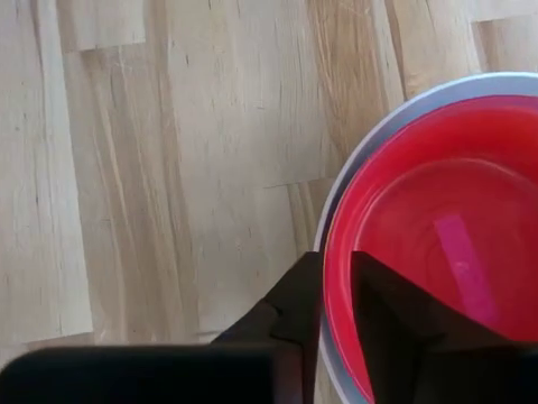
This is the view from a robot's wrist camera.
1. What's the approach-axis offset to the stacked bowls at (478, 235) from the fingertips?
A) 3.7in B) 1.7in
B)
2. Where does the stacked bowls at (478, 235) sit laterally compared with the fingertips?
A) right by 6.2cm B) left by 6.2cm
A)
